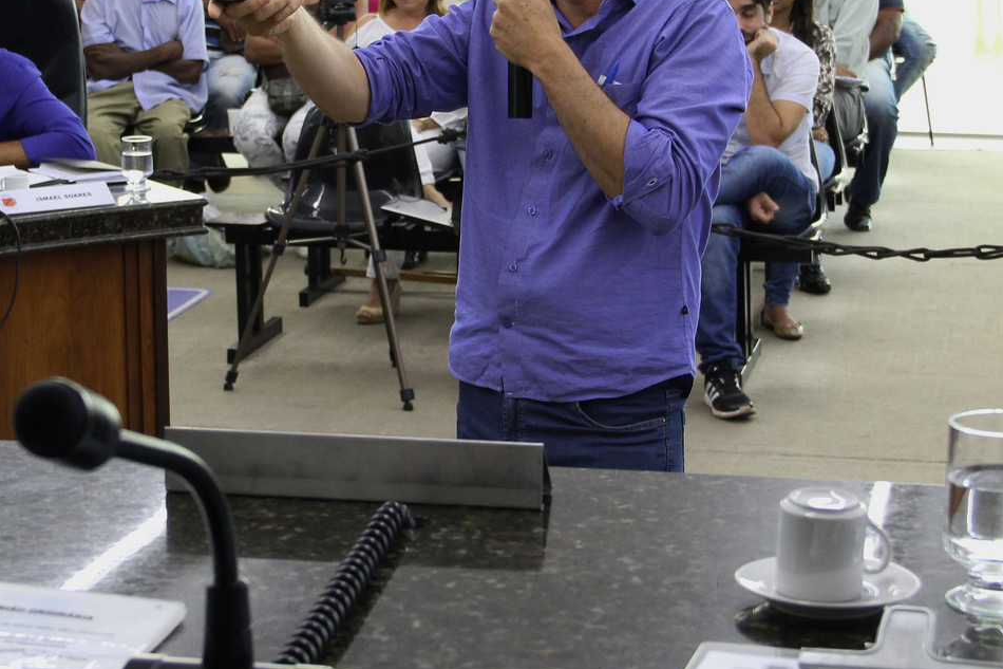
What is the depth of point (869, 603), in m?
1.635
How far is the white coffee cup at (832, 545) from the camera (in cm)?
161.7
